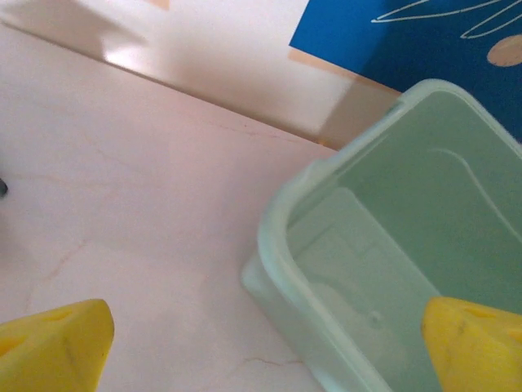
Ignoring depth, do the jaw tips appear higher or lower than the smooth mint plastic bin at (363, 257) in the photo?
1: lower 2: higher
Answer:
1
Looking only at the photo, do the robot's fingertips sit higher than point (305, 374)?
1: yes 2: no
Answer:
1
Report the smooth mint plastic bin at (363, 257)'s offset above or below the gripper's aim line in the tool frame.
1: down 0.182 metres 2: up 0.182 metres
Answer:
1
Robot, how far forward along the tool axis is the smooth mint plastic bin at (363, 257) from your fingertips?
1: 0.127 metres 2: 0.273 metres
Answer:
2
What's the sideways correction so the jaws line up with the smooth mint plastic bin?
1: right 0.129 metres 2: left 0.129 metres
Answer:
1
